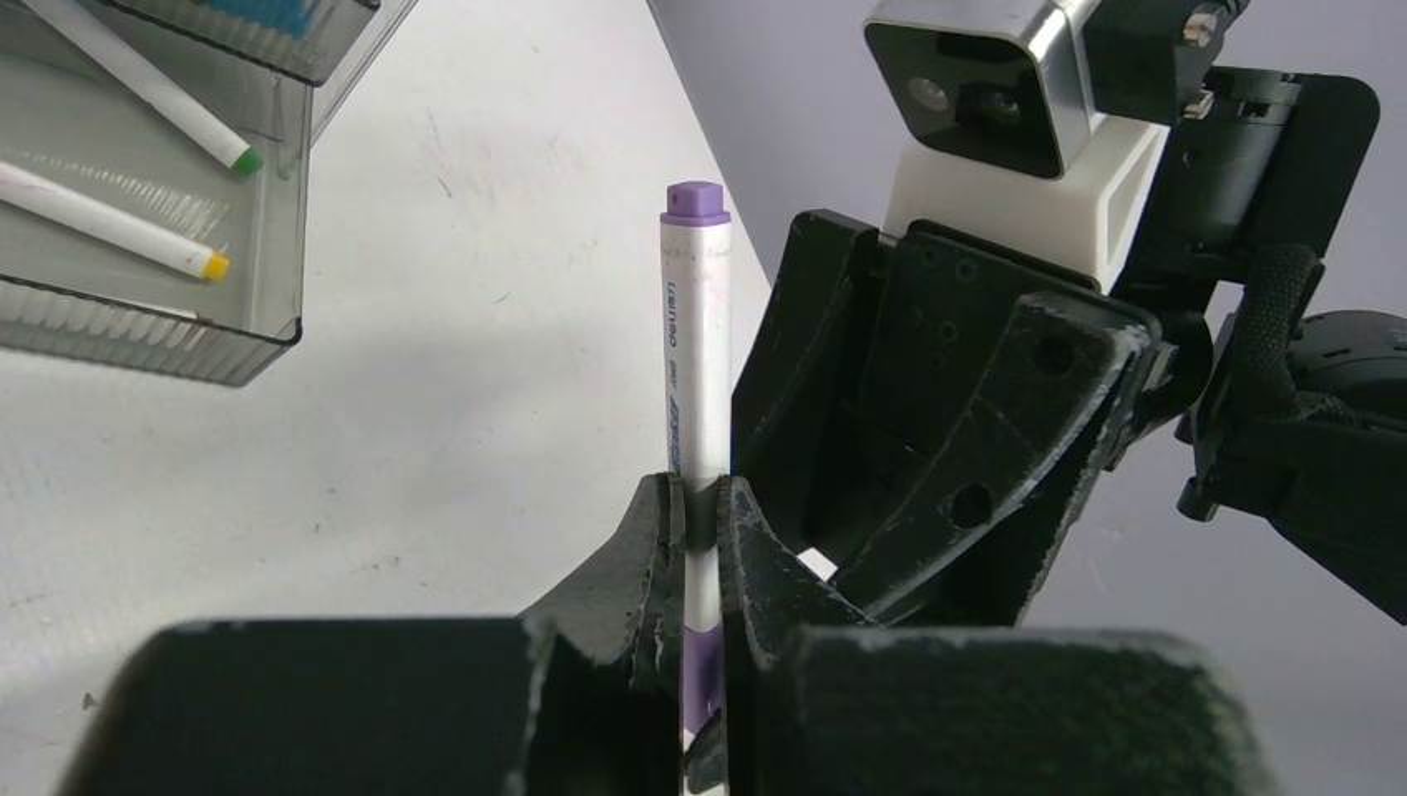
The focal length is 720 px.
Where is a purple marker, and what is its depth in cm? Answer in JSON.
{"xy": [696, 223], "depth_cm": 12.7}
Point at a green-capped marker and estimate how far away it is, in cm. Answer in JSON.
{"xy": [251, 161], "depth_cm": 30.0}
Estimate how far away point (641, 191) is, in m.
0.527
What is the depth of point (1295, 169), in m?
0.182
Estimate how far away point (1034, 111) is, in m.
0.136
